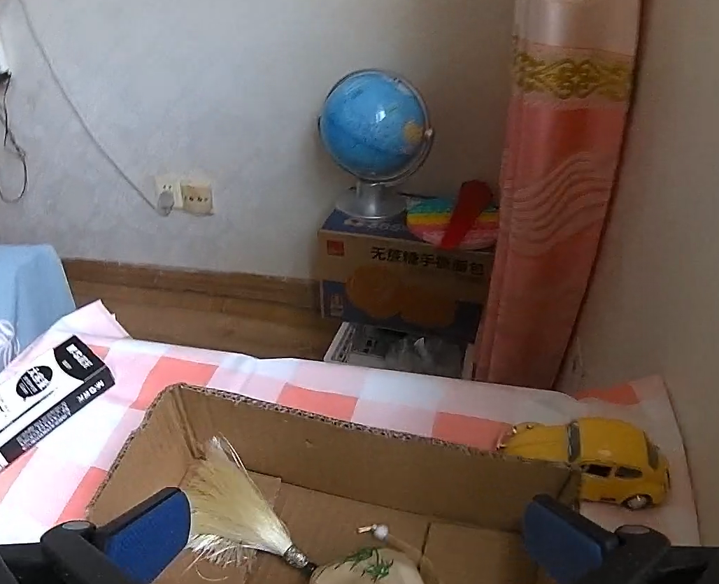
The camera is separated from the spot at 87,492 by 29 centimeters.
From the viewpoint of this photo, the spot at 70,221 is 140 centimeters away.
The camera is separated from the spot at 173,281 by 142 centimeters.
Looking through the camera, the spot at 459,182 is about 110 centimeters away.
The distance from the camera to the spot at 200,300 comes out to 140 centimeters.
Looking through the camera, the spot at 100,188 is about 131 centimeters away.
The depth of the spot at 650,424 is 34 centimeters.
